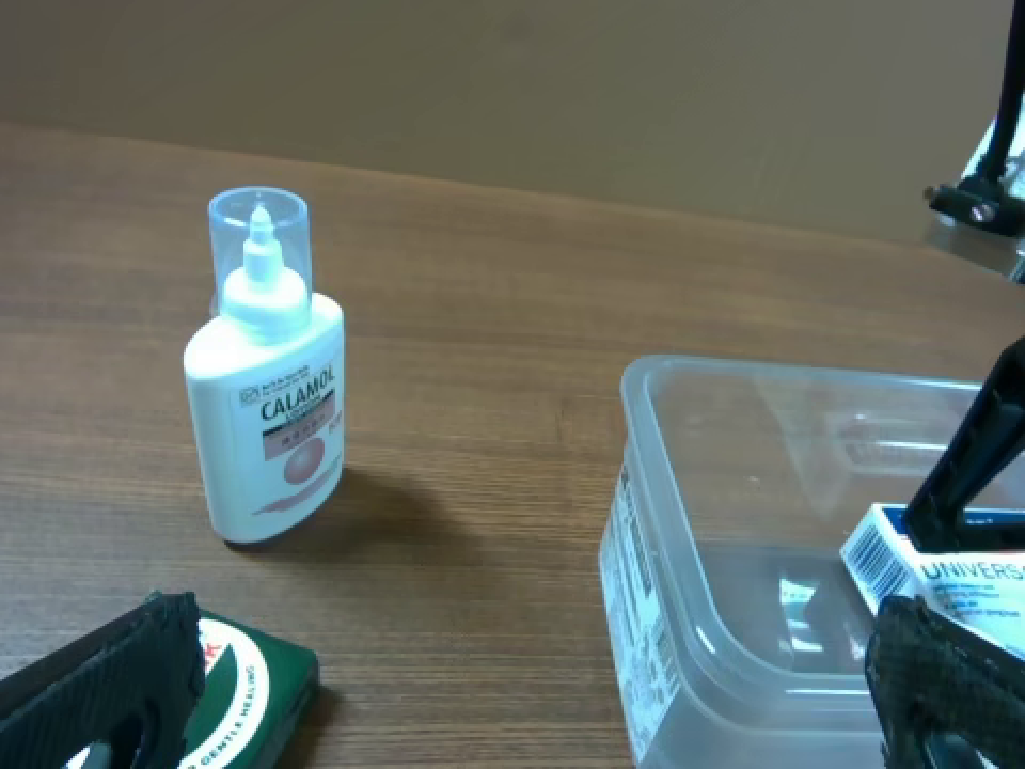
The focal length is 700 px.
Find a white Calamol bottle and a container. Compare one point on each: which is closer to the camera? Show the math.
White Calamol bottle: at (265, 353), depth ≈ 22.9 cm
Container: at (767, 449), depth ≈ 28.0 cm
Compare the depths: 22.9 < 28.0
Closer: white Calamol bottle
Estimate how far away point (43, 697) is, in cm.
6.6
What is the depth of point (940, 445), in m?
0.288
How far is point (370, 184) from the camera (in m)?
0.555
